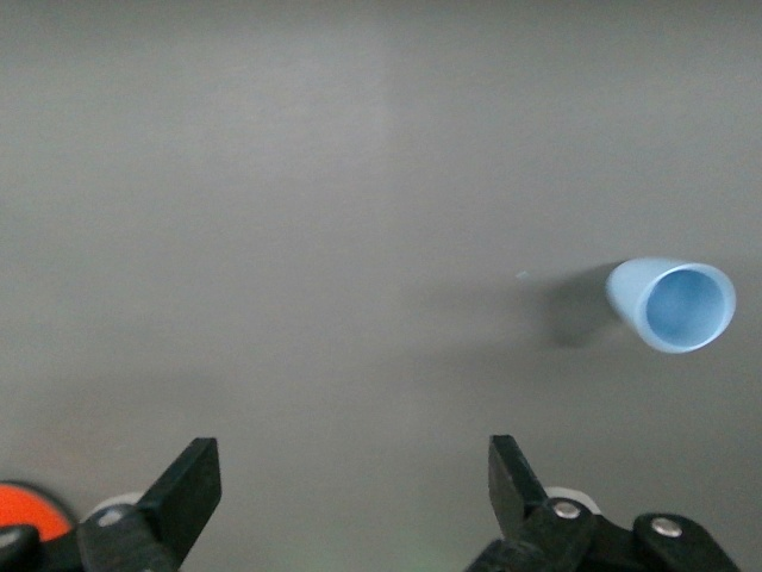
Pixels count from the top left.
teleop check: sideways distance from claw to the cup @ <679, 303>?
I'd say 30.5cm right.
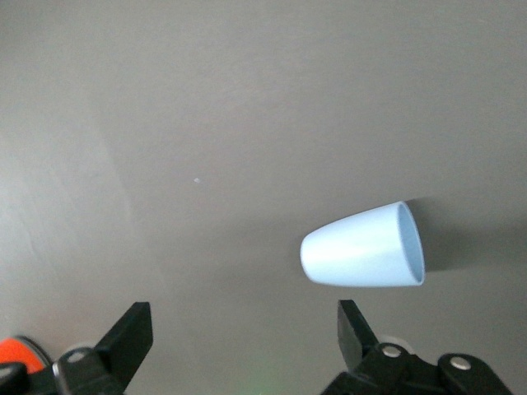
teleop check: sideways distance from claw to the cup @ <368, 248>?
I'd say 10.1cm right.
